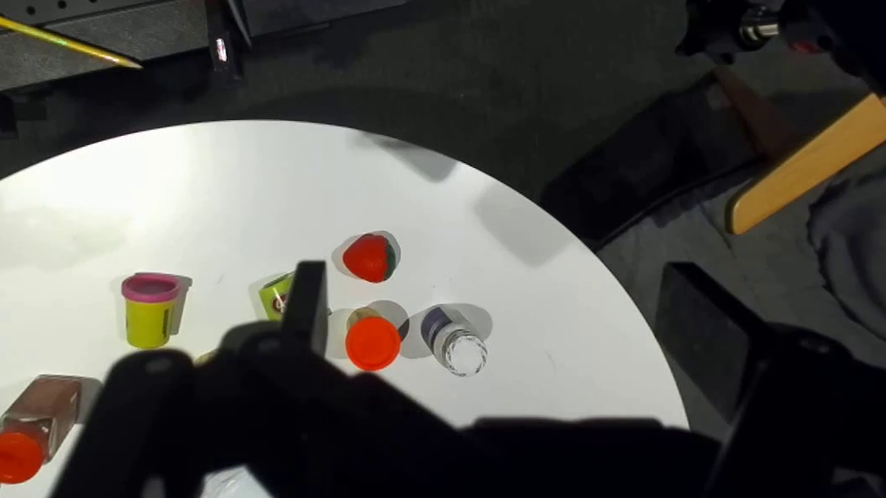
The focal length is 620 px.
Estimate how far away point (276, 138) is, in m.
0.58
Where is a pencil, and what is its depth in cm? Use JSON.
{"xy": [35, 32], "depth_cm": 51.7}
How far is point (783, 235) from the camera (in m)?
1.16
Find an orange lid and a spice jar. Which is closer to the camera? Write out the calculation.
Orange lid: at (373, 343), depth ≈ 56.5 cm
Spice jar: at (35, 423), depth ≈ 47.2 cm
Depths: 47.2 < 56.5
Closer: spice jar
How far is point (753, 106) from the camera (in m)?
1.13
